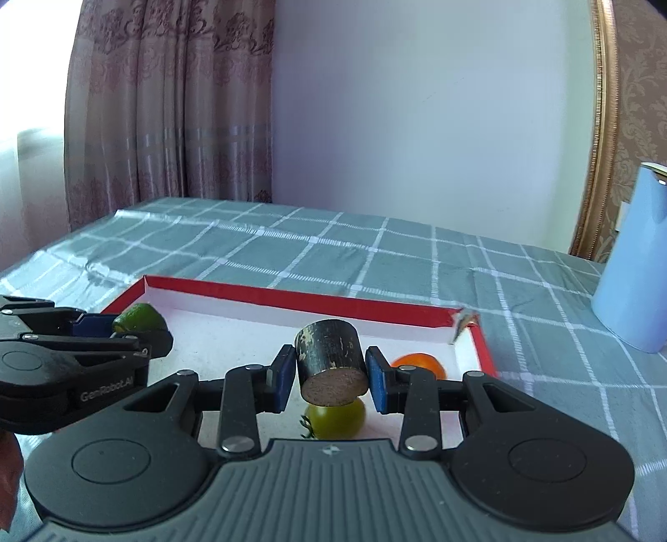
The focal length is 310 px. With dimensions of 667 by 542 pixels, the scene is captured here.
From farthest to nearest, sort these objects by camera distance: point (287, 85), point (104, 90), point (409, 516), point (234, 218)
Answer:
point (287, 85) > point (104, 90) > point (234, 218) > point (409, 516)

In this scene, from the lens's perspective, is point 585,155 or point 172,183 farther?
point 172,183

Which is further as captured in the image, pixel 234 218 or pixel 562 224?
pixel 562 224

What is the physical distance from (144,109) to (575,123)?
1.305 m

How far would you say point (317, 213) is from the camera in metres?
0.587

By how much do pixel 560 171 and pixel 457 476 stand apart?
1.036 meters

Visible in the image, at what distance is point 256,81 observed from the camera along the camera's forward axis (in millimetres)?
1103

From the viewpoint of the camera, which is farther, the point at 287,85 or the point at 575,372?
the point at 287,85

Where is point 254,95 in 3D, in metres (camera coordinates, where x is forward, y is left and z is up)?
(1.122, 0.317, 0.765)

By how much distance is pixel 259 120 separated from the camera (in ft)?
3.921

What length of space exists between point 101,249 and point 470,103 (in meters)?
1.049

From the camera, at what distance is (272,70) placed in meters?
1.103

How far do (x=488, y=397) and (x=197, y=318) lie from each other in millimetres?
264

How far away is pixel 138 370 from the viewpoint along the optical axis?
118 millimetres

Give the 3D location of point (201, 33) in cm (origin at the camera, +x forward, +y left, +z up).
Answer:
(73.5, 43.1, 81.7)

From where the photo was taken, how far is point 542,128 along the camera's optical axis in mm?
713

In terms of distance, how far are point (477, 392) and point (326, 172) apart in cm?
120.1

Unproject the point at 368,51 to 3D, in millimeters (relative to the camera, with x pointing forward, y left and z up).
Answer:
(895, -138, 810)

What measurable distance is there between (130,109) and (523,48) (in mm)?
1223

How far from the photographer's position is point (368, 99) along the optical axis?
982mm

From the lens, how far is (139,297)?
273 mm

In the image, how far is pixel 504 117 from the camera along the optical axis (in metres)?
0.770

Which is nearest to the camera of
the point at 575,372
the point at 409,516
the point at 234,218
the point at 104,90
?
the point at 409,516
